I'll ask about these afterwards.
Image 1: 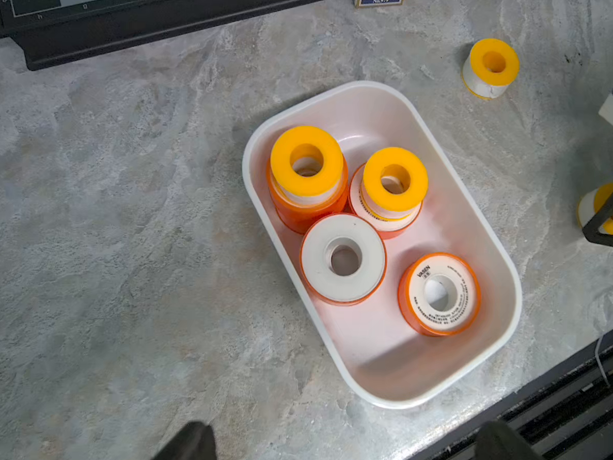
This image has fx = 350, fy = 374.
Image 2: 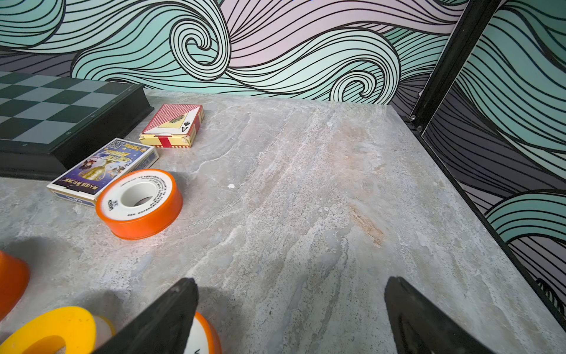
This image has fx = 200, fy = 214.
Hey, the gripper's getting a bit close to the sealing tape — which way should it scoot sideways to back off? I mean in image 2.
right

